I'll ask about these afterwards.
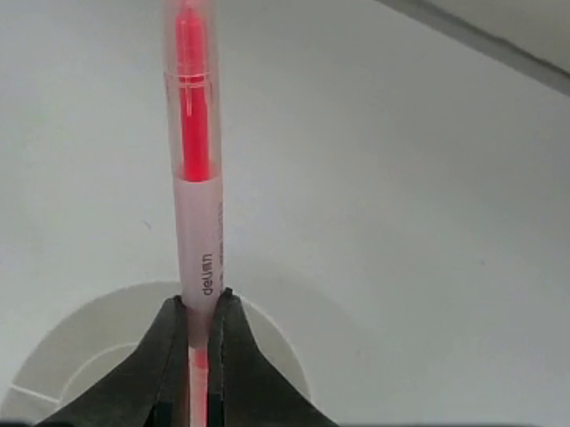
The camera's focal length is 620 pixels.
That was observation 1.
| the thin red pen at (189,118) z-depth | 11.2 cm. |
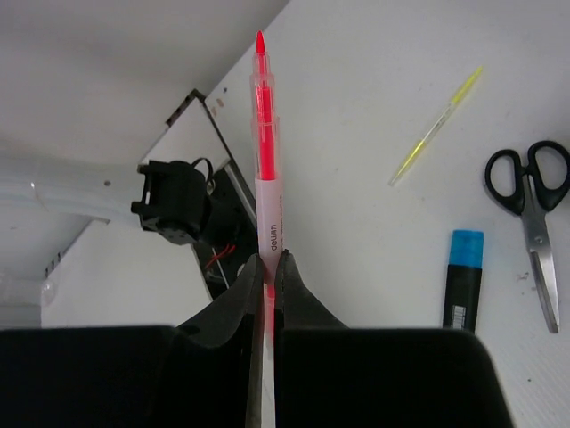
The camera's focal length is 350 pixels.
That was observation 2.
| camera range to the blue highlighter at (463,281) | 29.8 cm. |
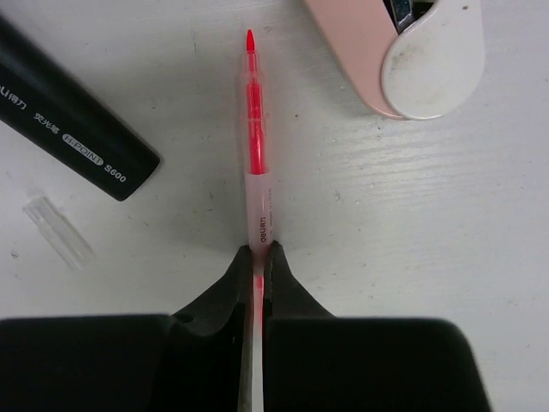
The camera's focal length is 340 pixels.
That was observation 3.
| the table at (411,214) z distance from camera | 14.1 cm. |
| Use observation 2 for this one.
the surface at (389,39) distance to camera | 43.8 cm. |
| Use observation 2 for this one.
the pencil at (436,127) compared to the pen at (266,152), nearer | The pen. |
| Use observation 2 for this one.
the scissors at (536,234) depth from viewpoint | 28.6 cm. |
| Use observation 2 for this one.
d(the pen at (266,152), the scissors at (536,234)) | 27.6 cm. |
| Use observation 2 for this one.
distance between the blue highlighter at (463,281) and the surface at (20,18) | 65.8 cm. |
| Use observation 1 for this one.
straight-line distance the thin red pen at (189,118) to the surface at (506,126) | 37.4 cm. |
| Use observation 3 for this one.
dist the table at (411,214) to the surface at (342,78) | 6.3 cm. |
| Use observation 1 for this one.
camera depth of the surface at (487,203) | 41.0 cm. |
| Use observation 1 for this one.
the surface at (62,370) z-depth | 29.9 cm. |
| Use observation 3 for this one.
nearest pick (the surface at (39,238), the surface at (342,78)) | The surface at (342,78). |
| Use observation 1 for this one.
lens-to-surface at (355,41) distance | 51.2 cm. |
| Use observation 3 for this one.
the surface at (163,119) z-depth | 12.0 cm. |
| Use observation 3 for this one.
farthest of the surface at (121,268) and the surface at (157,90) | The surface at (121,268). |
